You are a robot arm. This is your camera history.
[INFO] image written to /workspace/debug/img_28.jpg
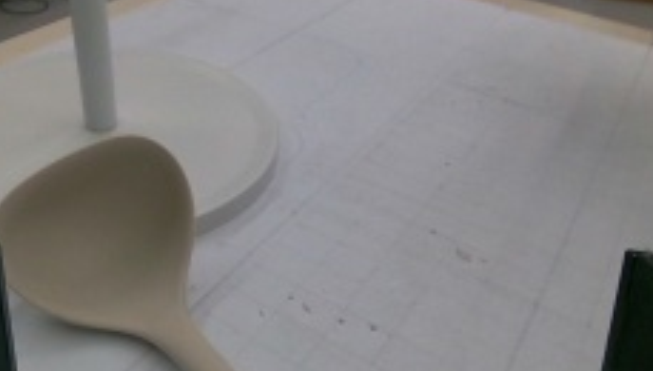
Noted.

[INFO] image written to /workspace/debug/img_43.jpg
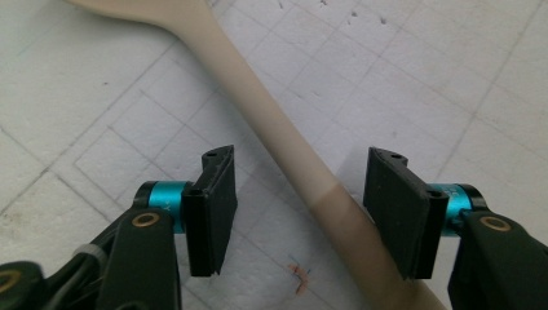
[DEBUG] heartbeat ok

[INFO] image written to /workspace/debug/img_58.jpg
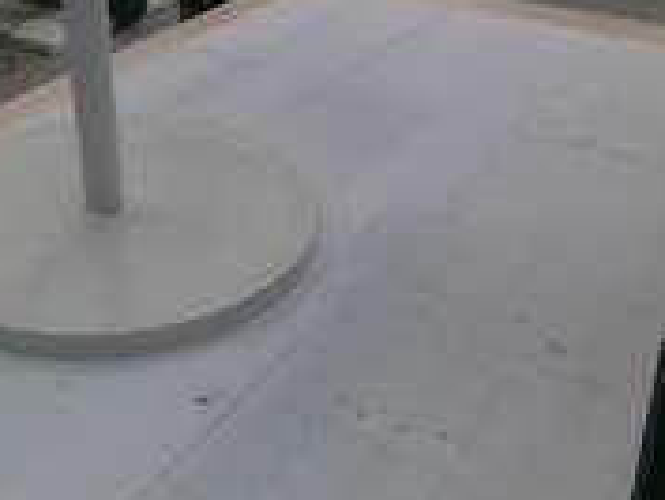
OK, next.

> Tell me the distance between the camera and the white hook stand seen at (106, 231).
383 millimeters
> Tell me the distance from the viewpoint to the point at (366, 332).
352 millimeters
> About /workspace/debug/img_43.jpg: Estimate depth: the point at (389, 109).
122 millimeters
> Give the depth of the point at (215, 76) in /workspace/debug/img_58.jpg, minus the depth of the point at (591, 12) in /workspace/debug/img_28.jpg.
-2137 millimeters
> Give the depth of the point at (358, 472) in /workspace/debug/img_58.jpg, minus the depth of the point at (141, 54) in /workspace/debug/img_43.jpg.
161 millimeters
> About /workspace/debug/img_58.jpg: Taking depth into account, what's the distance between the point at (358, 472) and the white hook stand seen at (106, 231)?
174 millimeters
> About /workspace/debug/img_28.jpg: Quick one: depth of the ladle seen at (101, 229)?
261 millimeters
